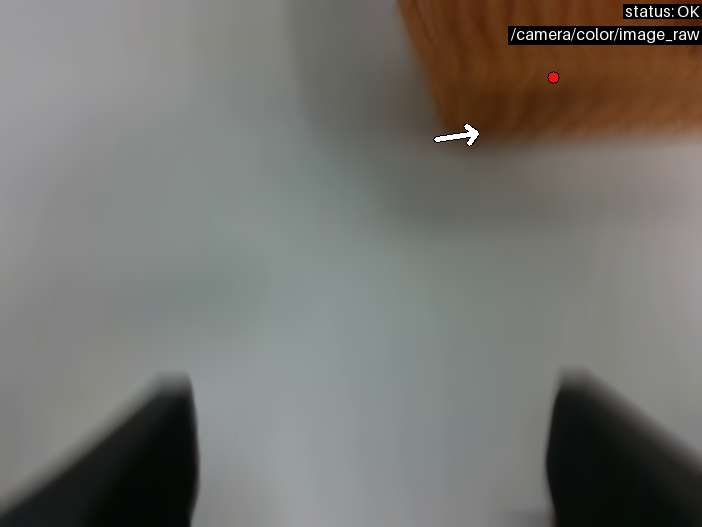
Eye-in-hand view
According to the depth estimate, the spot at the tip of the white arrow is 435 mm from the camera.
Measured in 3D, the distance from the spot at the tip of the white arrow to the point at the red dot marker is 94 mm.
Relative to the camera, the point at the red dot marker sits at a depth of 347 mm.
